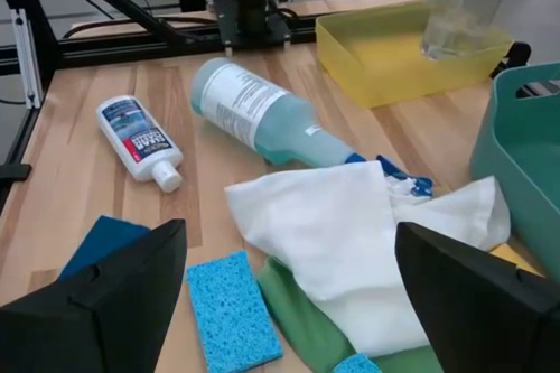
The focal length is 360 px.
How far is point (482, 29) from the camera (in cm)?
55.2
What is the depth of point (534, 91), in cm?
43.1
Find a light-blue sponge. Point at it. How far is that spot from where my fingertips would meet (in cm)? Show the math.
Where the fingertips would meet: pixel (294, 235), depth ≈ 10.9 cm
Light-blue sponge: pixel (238, 334), depth ≈ 31.4 cm
Ahead = object depth - fingertip depth = 31.4 - 10.9 = 20.5 cm
Right of the fingertips ≈ -2.9 cm
Down from the fingertips ≈ 12.0 cm
Total distance = √(ahead² + right² + down²) = √(20.5² + (-2.9)² + 12.0²) = 23.9 cm
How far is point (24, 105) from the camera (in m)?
0.730
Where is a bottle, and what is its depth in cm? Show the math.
Position in the image: (150, 155)
Edges: (121, 159), (161, 129)
Apparent size = √((161 - 121)² + (159 - 129)²) = 50 px
Actual size ≈ 6.4 cm
Distance = focal length × actual size / apparent size = 360 × 6.4 / 50 = 46.1 cm
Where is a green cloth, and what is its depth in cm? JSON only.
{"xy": [317, 339], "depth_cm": 32.1}
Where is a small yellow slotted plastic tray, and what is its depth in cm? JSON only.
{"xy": [372, 58], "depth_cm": 63.4}
